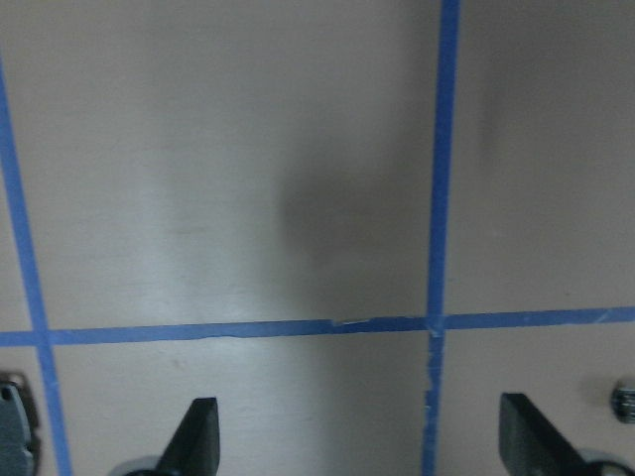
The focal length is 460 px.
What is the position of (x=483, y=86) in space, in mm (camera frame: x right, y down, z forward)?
(88, -84, 258)

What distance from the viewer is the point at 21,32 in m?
0.244

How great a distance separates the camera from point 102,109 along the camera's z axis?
0.842ft

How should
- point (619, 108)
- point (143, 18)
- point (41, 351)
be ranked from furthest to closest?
1. point (41, 351)
2. point (619, 108)
3. point (143, 18)

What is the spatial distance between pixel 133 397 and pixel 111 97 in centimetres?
19.2

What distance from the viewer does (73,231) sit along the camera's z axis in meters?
0.276

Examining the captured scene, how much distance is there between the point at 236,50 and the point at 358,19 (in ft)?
0.221

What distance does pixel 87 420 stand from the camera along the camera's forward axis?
0.313 metres

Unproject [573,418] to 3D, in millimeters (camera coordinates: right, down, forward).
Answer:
(174, 128, 325)

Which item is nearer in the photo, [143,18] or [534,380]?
[143,18]

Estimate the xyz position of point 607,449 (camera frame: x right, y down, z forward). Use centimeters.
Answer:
(20.3, 15.3, 33.3)

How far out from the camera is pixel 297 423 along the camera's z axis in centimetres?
31.9

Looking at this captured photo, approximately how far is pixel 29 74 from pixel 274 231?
15.8cm

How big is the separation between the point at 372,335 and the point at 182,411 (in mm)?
139

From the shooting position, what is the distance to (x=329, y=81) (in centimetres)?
25.6

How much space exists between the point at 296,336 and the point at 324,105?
0.145 m

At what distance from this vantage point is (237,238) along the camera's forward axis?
0.921ft

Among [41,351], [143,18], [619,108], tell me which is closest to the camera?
[143,18]

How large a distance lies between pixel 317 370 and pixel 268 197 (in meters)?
0.120

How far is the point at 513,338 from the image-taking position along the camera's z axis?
30.5cm

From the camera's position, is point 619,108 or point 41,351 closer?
point 619,108

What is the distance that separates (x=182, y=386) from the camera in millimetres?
308
